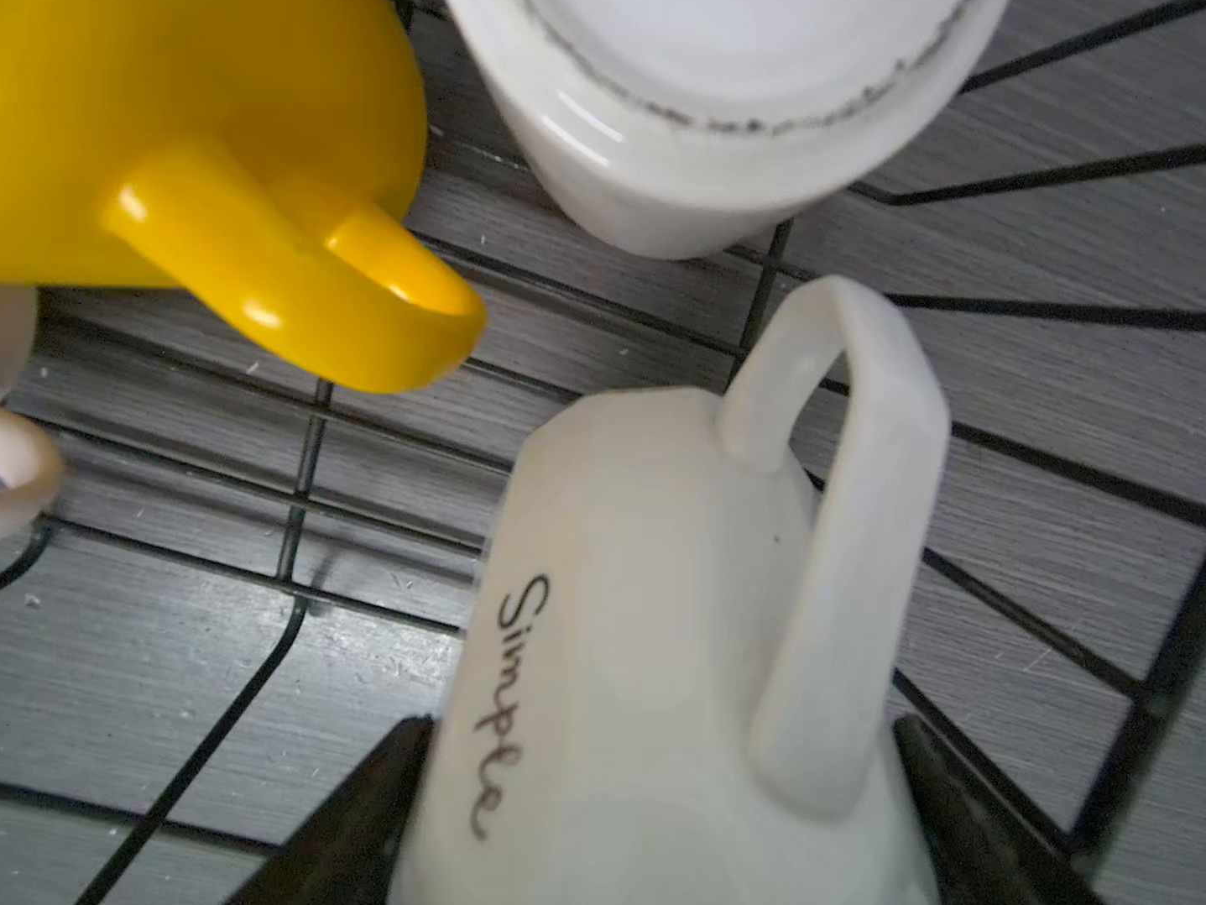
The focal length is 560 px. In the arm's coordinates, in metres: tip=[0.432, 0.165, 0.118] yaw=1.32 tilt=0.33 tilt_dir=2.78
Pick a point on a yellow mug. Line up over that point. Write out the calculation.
Yellow mug: at (161, 112)
Going straight down, the gripper lands at: (642, 538)
Gap right in the picture: about -0.057 m
Gap up in the picture: about 0.088 m
Picture right, in the arm's axes = (cos(yaw), sin(yaw)) = (cos(1.32), sin(1.32)) = (0.248, 0.969)
Picture up, in the arm's axes = (-sin(yaw), cos(yaw)) = (-0.969, 0.248)
Move = gap right * picture right + gap up * picture up = -0.057 * (0.248, 0.969) + 0.088 * (-0.969, 0.248) = (-0.099, -0.033) m
Target = tip + move = (0.432, 0.165) + (-0.099, -0.033) = (0.333, 0.132) m
Length of the move = sqrt((-0.099)^2 + (-0.033)^2) = 0.104 m
Lined up to begin with (within 0.02 m)? 0.104 >= 0.02, so no
